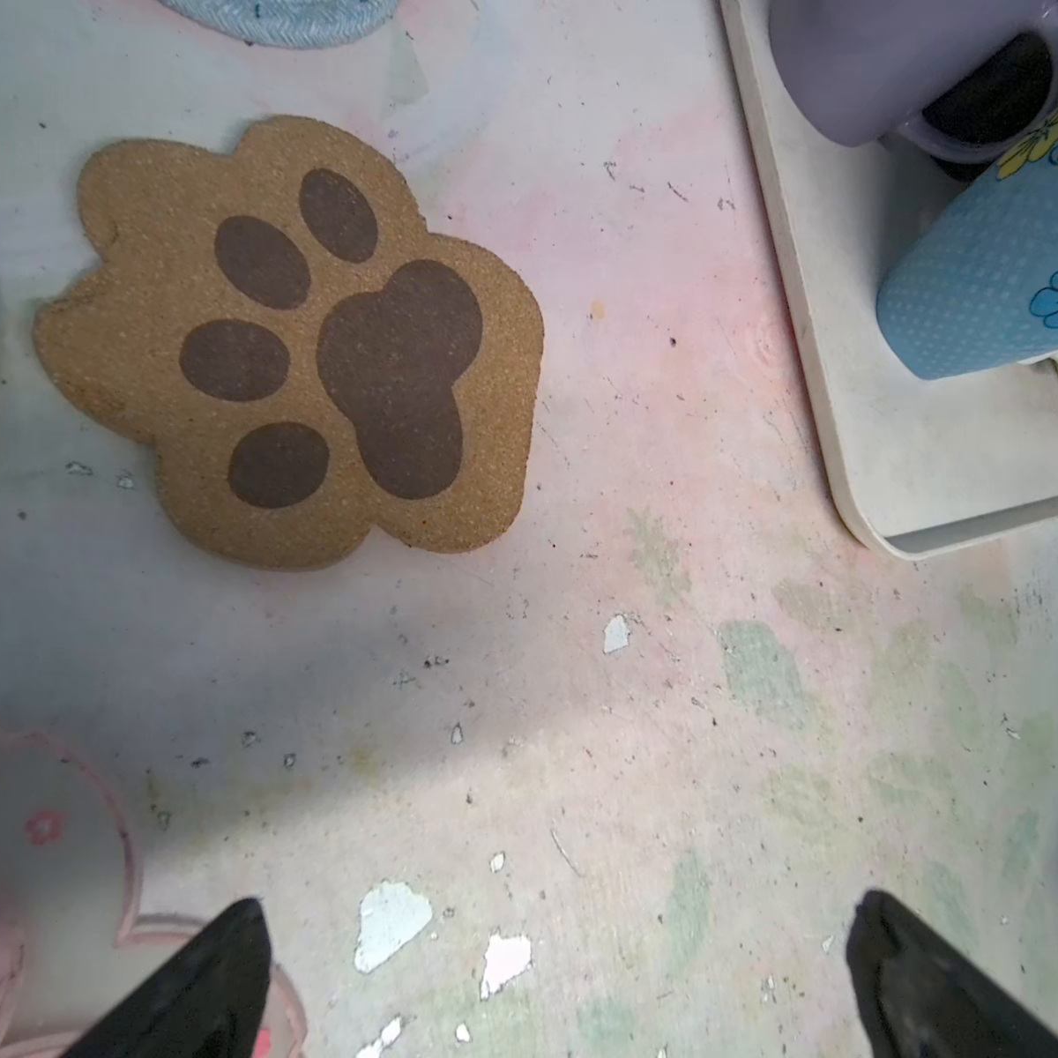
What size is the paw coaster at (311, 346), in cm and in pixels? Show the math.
Real span ≈ 11.7 cm
Edge pixels: (258, 565), (316, 121)
Apparent span = √((316 - 258)² + (565 - 121)²) = 448 px
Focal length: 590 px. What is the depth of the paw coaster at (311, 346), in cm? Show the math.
Distance from the camera = focal length × real span / apparent span = 590 × 11.7 / 448 = 15.4 cm
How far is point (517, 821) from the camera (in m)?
0.17
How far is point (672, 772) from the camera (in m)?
0.20
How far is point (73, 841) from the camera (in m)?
0.13
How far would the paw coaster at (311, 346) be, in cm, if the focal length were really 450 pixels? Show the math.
Distance from the camera = focal length × real span / apparent span = 450 × 11.7 / 448 = 11.8 cm
